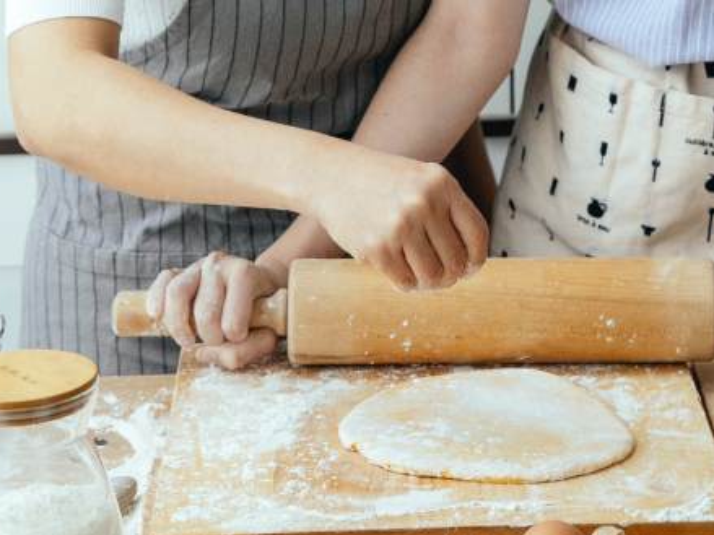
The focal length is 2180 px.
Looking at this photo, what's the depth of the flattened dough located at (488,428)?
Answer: Roughly 53.4 inches.
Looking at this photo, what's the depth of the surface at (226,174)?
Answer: Roughly 52.7 inches.
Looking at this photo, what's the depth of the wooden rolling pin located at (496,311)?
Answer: Roughly 57.7 inches.
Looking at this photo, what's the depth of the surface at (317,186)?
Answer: Roughly 51.4 inches.
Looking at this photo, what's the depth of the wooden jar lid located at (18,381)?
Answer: Roughly 42.3 inches.
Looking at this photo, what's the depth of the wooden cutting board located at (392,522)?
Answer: Roughly 48.5 inches.
